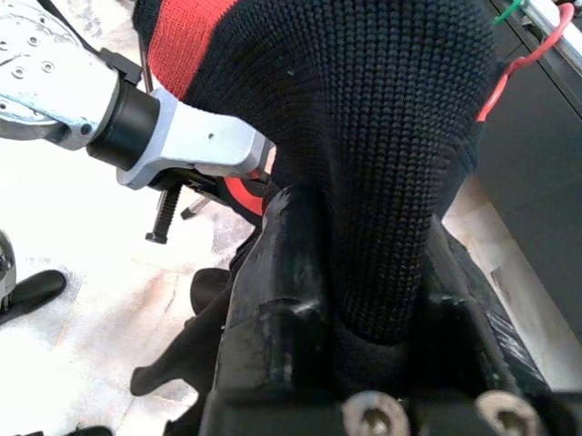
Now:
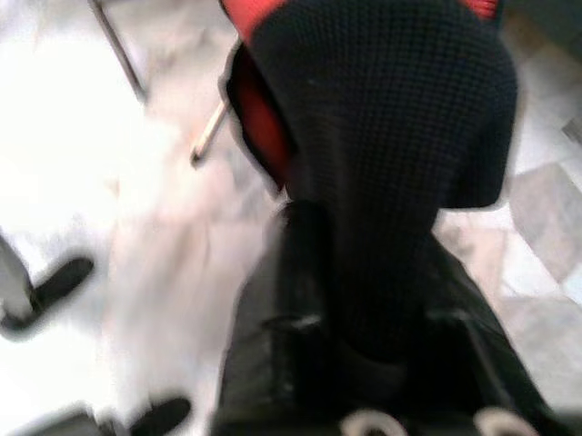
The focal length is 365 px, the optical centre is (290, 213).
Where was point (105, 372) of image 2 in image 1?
[43, 388]
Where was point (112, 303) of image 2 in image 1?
[71, 322]
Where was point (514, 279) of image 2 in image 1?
hidden
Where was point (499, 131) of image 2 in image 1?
on the gripper
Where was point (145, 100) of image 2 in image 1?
hidden
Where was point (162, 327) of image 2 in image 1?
[110, 357]
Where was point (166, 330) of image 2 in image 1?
[113, 361]
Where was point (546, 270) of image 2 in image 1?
hidden
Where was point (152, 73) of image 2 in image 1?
hidden
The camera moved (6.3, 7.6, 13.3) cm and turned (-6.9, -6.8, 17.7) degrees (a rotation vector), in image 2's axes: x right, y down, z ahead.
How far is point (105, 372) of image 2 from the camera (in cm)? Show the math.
Match in image 1: (43, 388)
Lens distortion: small
With the camera's turn undone = (43, 388) rotated by (6.9, 6.8, -17.7) degrees = (162, 381)
Parallax in x = 162 − 105 = 57 px
Pixels from centre = 162 − 290 = -128 px
Depth = (focal length × move right − pixels from centre × move ahead) ÷ parallax = (365 × 6.3 − (-128) × 13.3) ÷ 57 = (2299.5 − (-1702.4)) ÷ 57 = 4001.9 ÷ 57 = 70.2 cm
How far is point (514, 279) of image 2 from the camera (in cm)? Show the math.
Match in image 1: hidden, so can't triangulate
Estimated depth ≈ 79.5 cm
